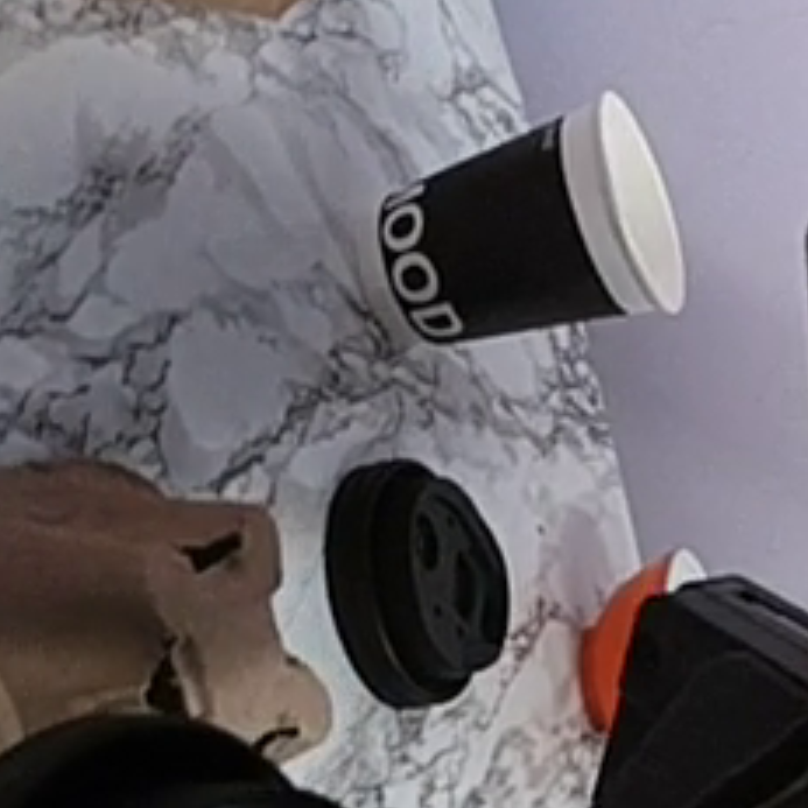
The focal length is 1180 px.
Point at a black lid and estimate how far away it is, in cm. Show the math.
Position in the image: (417, 571)
Endpoints: (394, 461), (442, 702)
Apparent span = √((442 - 394)² + (702 - 461)²) = 246 px
Real span ≈ 8.5 cm
Distance = focal length · real span / apparent span = 1180 · 8.5 / 246 = 40.8 cm
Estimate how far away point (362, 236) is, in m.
0.458
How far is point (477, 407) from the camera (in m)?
0.527
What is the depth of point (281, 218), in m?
0.405
